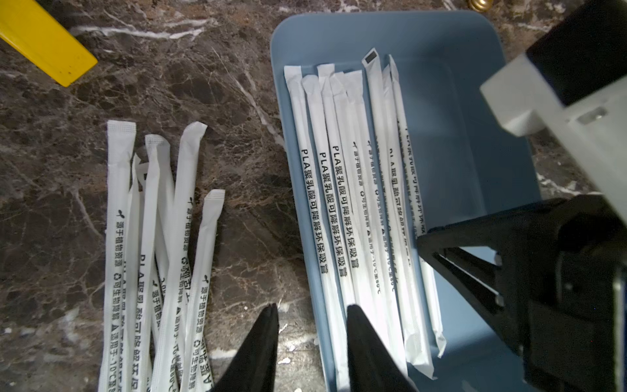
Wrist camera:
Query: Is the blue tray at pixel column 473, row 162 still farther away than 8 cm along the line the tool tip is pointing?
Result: Yes
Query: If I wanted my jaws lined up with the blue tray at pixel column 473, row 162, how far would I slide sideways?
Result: 15.5 cm to the right
